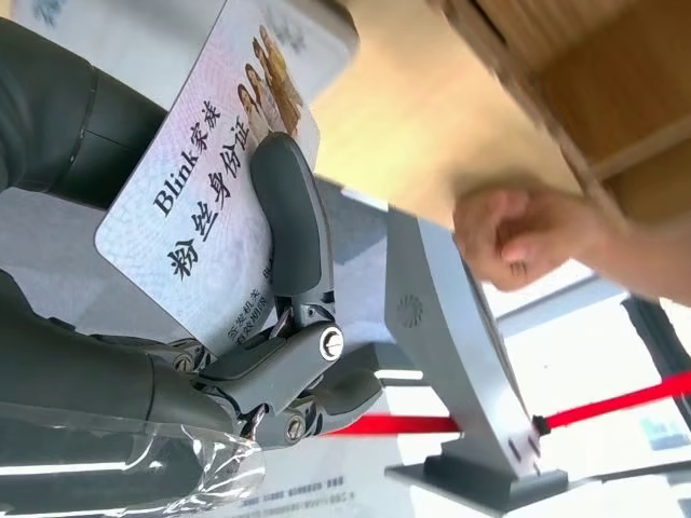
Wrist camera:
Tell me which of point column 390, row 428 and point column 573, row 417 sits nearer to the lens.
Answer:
point column 390, row 428
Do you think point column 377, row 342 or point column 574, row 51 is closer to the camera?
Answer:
point column 574, row 51
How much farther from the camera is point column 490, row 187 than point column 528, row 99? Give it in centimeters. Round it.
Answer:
23
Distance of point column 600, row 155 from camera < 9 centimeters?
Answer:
No.
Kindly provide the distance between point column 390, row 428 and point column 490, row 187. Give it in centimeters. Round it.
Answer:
77
